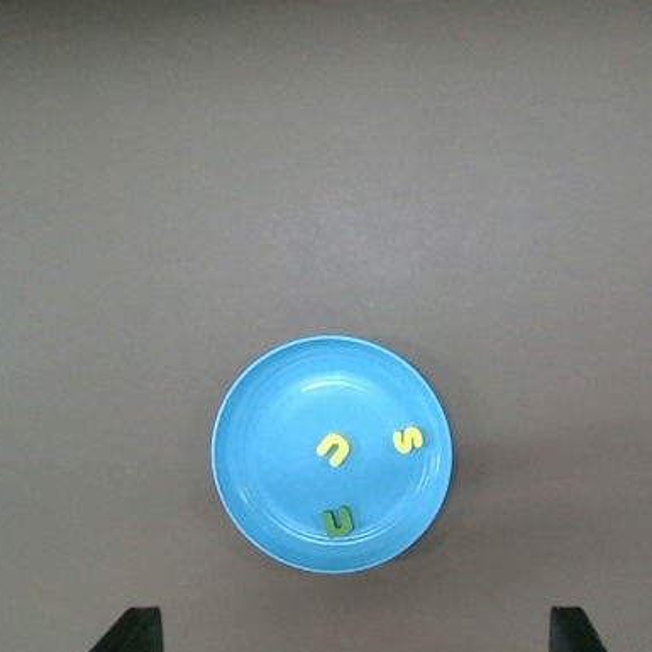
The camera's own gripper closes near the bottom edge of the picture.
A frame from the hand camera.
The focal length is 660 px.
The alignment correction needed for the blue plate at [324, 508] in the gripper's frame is 5 cm left and 9 cm down.
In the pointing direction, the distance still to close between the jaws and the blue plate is 39 cm.
